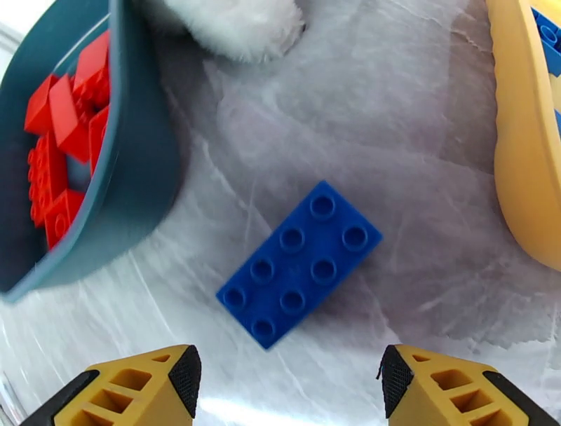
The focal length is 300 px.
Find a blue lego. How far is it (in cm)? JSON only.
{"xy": [322, 242], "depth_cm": 10.7}
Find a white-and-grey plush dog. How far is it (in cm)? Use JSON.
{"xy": [242, 30], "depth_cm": 12.0}
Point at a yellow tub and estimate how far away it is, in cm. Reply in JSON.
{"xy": [526, 175], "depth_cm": 7.4}
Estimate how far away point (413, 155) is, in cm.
12.2
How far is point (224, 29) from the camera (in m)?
0.119
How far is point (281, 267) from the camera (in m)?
0.108
